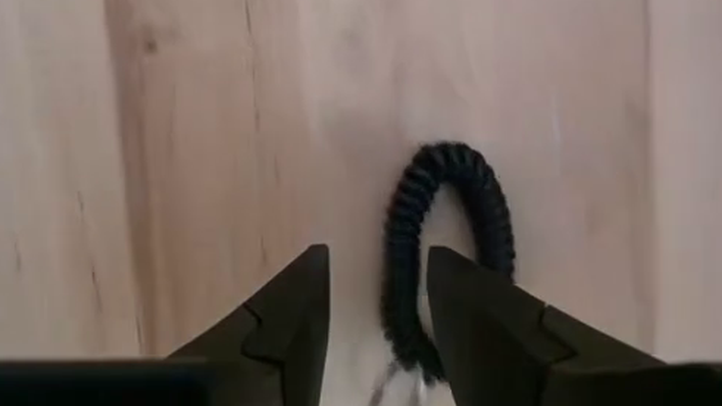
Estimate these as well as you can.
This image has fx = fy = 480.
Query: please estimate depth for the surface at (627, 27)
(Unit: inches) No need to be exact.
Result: 5
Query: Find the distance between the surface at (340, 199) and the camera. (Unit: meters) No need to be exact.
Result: 0.12
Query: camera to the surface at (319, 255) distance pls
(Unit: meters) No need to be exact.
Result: 0.10
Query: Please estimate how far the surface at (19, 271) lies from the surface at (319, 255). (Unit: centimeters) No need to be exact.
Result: 8
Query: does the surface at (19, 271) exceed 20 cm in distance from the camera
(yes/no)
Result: no
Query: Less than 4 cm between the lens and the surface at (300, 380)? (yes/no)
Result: no
